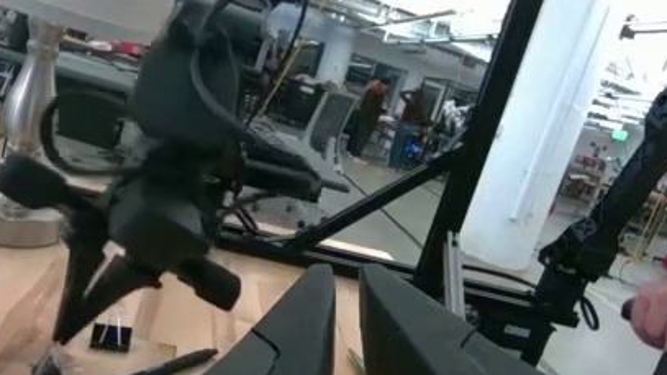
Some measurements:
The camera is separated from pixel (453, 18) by 5.13 metres.
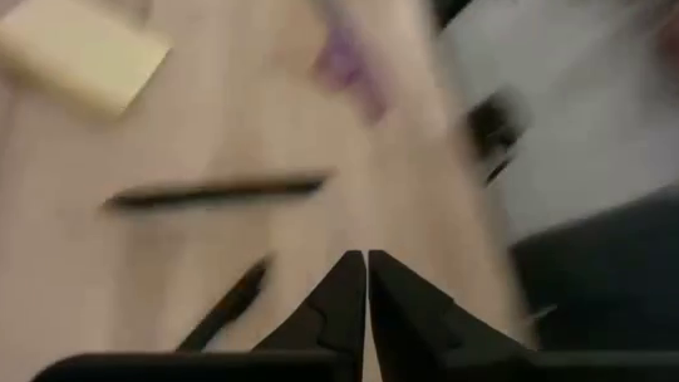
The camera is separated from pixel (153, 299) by 0.19 metres.
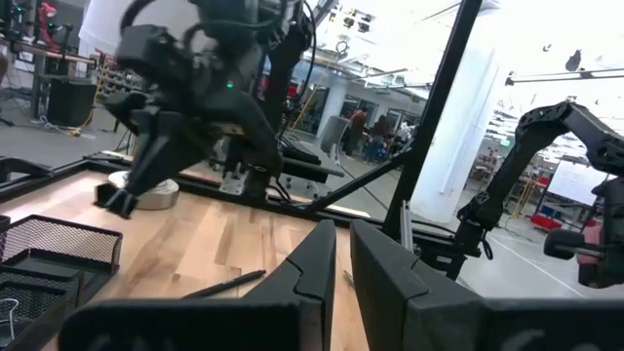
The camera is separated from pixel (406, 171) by 0.73 metres.
